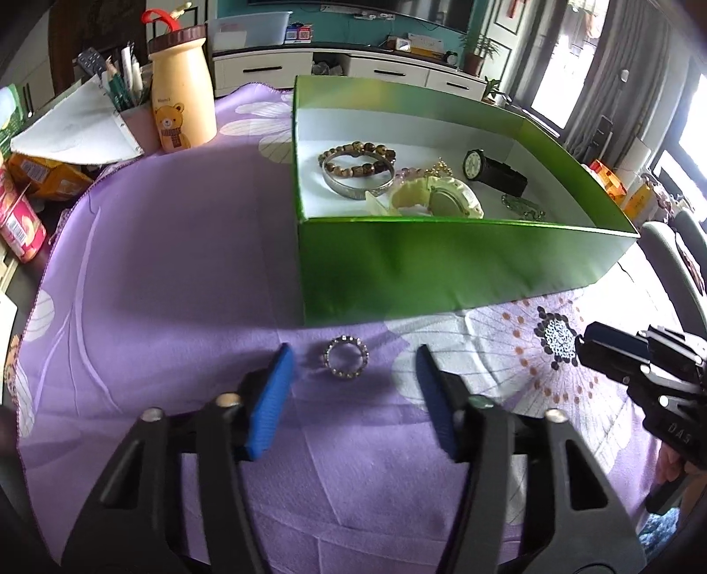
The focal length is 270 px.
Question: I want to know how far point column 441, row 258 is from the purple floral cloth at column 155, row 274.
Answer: 16.3 centimeters.

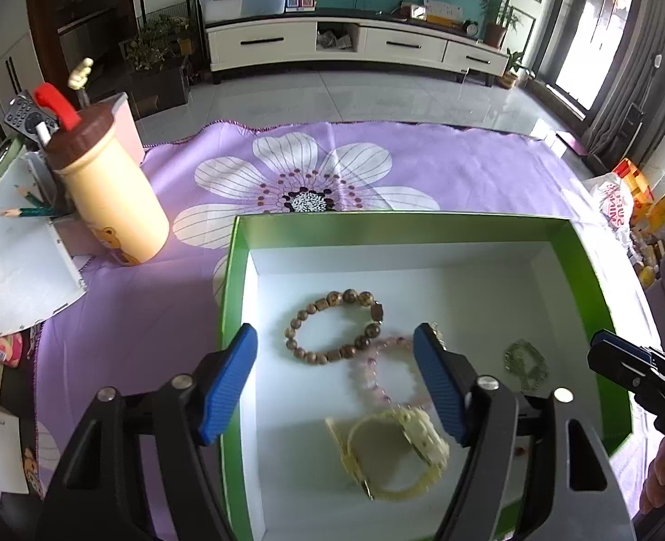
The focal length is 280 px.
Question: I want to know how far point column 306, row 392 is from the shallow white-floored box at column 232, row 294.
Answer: 8.6 centimeters.

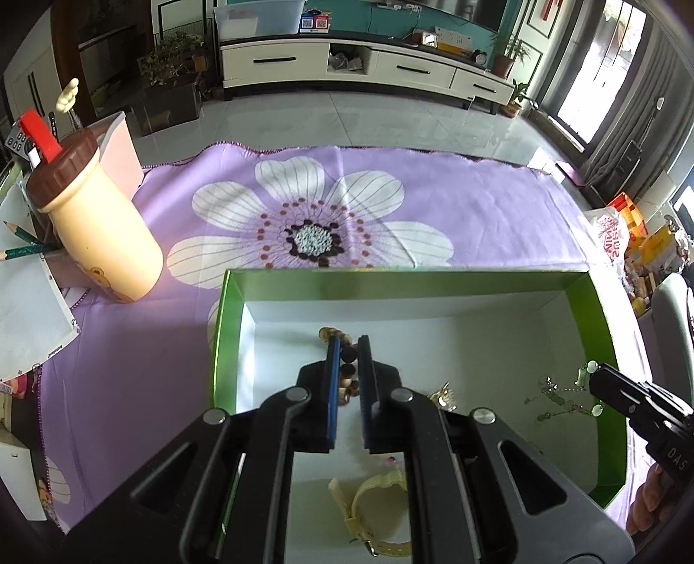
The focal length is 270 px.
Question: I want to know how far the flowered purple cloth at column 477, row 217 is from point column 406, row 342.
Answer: 18.0 centimeters.

